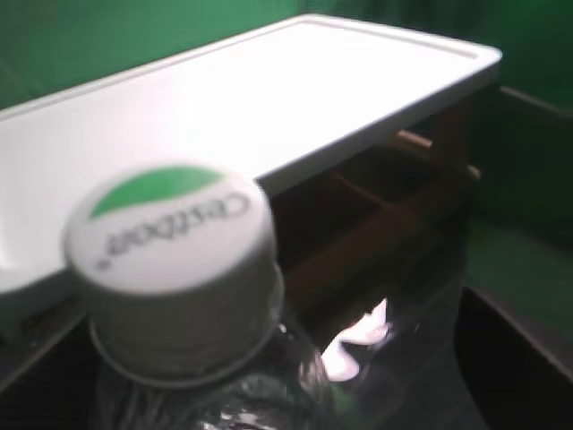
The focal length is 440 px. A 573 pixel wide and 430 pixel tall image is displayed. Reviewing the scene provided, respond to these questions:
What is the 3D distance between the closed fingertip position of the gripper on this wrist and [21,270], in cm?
13.8

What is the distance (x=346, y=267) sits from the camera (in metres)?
0.346

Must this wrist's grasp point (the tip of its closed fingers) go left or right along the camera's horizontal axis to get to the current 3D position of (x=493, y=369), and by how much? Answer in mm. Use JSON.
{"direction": "right", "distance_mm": 35}

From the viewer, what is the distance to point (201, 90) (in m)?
0.352

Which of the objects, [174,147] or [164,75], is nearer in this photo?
[174,147]

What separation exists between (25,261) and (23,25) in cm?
25.6

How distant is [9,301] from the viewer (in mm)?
189

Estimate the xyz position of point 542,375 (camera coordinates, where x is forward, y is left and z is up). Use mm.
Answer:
(76, -44, -30)

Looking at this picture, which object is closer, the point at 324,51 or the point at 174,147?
the point at 174,147

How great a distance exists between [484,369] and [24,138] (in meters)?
0.330

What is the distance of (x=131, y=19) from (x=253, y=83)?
0.157 metres

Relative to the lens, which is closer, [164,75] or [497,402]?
[497,402]

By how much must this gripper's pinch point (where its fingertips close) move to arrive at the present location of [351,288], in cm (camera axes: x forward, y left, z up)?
(22.9, -4.9, -3.8)

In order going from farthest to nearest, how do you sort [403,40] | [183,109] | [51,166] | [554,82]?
[554,82] > [403,40] > [183,109] > [51,166]

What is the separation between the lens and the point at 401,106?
0.921ft

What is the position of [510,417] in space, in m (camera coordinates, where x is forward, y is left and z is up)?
(0.073, -0.037, -0.036)

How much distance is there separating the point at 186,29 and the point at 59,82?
0.135 meters

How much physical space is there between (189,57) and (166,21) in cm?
4.6

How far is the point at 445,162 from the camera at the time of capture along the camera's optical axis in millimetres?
383

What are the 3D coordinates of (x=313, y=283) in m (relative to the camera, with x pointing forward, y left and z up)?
(0.331, -0.021, -0.062)

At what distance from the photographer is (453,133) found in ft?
1.200

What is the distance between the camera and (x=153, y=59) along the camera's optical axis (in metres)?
0.441

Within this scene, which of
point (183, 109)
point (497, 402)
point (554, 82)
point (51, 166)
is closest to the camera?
point (497, 402)

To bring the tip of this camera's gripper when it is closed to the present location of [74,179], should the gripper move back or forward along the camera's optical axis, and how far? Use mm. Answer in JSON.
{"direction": "forward", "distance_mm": 133}

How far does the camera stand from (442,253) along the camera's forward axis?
411 millimetres

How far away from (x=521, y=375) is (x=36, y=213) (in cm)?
22.8

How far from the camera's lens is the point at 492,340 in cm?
8.8
